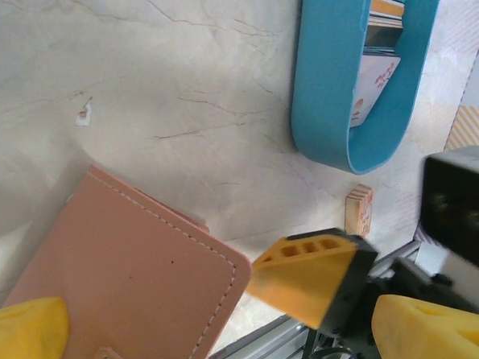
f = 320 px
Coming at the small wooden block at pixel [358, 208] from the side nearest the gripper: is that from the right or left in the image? left
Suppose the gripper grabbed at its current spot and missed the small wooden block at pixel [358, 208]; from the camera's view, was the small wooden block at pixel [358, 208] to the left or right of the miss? right
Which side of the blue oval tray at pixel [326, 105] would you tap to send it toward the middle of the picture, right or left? right
